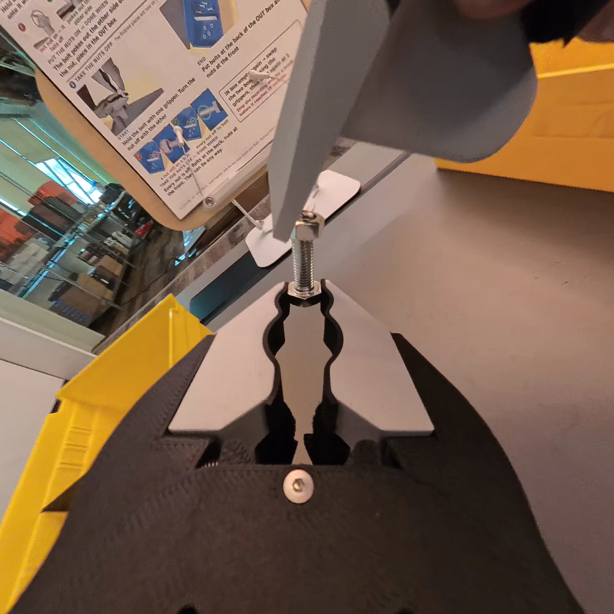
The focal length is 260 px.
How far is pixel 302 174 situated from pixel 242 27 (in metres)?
0.372

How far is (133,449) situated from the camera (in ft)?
0.198

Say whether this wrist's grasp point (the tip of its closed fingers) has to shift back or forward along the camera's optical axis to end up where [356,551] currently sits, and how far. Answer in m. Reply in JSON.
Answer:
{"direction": "back", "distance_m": 0.111}

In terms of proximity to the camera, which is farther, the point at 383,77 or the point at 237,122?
the point at 237,122

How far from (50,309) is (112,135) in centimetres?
365.7

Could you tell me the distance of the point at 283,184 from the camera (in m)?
0.079

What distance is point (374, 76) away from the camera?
0.062 m

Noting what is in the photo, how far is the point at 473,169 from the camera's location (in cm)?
30.8

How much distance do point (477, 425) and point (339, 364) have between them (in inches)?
1.52

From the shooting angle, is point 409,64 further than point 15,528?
No

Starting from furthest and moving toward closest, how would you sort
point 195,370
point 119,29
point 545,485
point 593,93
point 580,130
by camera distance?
1. point 119,29
2. point 580,130
3. point 593,93
4. point 545,485
5. point 195,370

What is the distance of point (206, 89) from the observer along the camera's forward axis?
314 millimetres

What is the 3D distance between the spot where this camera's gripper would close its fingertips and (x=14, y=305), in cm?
368.8

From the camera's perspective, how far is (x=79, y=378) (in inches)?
13.51

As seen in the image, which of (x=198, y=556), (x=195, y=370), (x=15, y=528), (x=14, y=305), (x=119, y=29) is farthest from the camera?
(x=14, y=305)

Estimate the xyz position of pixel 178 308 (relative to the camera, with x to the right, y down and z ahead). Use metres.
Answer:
(-0.161, 0.001, 0.323)

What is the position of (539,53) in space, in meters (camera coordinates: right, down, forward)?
(0.300, -0.327, 0.333)

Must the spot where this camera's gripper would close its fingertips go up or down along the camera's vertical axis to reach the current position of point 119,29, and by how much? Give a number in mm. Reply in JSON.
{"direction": "up", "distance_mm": 292}

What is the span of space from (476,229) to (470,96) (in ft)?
0.814

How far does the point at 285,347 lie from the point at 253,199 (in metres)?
2.658

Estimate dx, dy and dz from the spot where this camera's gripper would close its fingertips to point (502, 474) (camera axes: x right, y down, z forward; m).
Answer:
(0.043, 0.050, -0.097)

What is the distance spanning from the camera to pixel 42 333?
8.849 feet

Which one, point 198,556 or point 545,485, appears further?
point 545,485

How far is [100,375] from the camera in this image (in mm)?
352

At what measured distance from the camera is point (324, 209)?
0.447 m

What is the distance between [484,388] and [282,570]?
0.660 feet

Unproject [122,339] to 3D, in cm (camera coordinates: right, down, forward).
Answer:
(-24.2, 4.3, 33.7)
